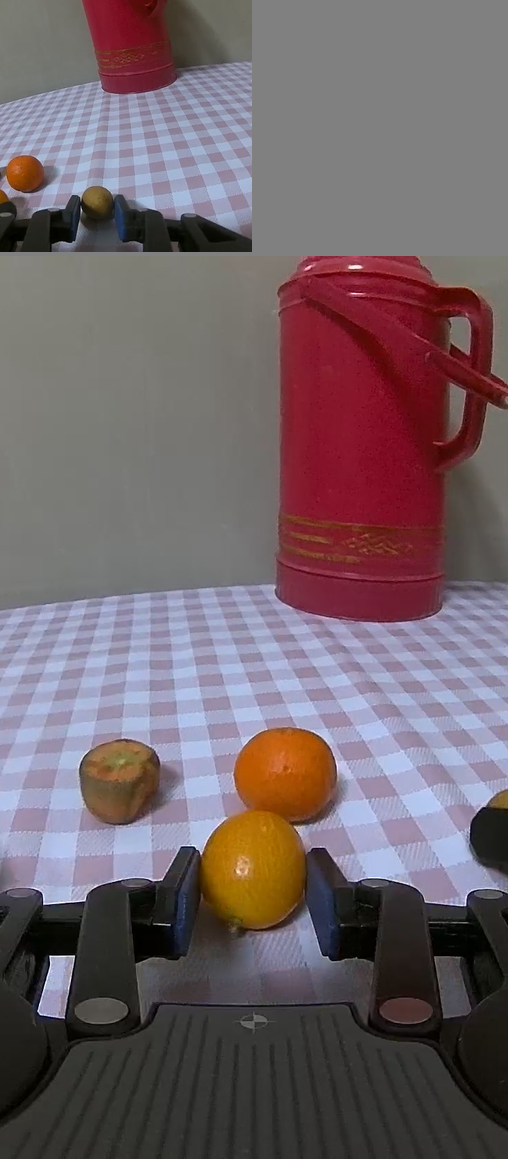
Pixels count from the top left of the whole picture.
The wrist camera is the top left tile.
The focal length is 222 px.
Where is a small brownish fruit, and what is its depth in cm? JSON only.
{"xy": [97, 202], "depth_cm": 13.7}
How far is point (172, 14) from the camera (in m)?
0.403
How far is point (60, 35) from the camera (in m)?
0.462
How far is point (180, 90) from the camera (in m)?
0.340
